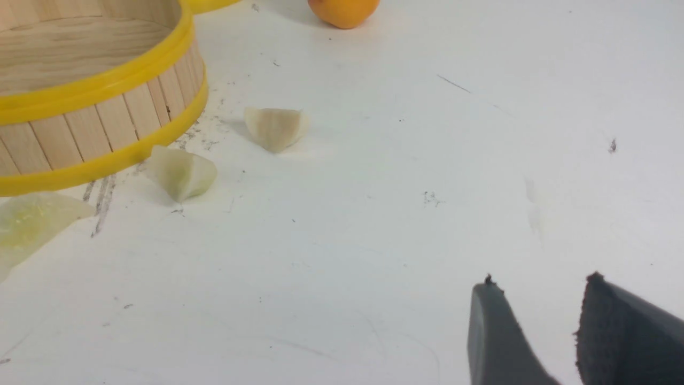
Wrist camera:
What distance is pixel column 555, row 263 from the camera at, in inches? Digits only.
11.0

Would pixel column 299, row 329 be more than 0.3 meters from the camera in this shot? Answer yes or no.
No

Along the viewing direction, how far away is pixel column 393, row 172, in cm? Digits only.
34.0

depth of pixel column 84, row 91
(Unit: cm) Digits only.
29.5

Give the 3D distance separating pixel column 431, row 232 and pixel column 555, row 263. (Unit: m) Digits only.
0.072

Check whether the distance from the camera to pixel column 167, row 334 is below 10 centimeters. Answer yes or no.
No

